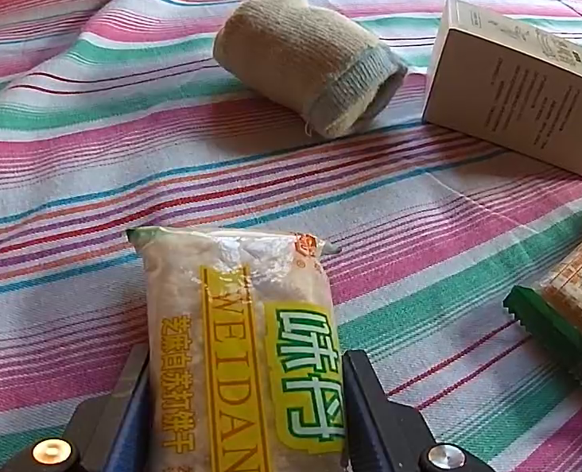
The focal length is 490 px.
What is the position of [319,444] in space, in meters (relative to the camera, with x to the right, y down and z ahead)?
(0.006, 0.041, 0.090)

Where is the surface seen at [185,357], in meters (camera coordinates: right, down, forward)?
(-0.022, 0.026, 0.098)

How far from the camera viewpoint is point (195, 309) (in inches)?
4.16

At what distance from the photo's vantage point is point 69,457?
69mm

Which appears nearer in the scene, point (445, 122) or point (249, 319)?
point (249, 319)

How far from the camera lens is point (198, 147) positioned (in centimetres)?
18.5

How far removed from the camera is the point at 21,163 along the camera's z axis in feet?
0.536

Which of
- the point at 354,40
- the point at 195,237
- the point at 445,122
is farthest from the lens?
the point at 445,122

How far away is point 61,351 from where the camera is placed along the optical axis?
0.118 metres

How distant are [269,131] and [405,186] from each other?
59mm

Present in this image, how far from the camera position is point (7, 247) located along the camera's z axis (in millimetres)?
137

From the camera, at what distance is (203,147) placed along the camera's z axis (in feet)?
0.609

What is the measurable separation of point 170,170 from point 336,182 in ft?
0.205

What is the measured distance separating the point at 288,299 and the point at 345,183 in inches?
3.36

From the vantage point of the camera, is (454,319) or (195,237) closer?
(195,237)

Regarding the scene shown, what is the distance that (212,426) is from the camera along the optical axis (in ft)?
0.293

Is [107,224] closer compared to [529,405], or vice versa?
[529,405]

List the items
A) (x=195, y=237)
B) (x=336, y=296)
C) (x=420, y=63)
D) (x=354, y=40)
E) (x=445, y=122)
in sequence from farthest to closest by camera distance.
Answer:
(x=420, y=63), (x=445, y=122), (x=354, y=40), (x=336, y=296), (x=195, y=237)

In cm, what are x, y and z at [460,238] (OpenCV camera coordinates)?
(6.3, 0.1, 17.4)

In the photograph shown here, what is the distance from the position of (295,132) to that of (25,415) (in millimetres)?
149

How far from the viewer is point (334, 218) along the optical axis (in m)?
0.171

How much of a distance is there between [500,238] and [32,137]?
0.189m
